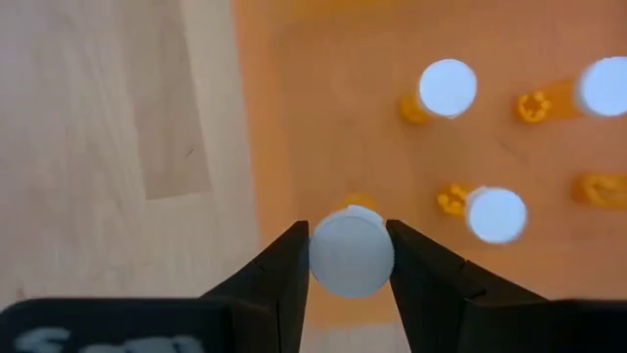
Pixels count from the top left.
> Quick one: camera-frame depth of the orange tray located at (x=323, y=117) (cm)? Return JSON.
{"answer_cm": 21.3}
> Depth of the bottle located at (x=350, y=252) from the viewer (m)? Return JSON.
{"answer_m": 0.101}
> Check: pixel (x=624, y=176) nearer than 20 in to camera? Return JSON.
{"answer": true}
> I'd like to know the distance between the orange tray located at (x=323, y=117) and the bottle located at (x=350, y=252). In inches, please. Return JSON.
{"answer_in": 5.1}
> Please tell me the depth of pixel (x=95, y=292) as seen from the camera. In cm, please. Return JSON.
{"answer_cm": 23.2}
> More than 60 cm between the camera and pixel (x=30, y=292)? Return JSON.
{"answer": false}
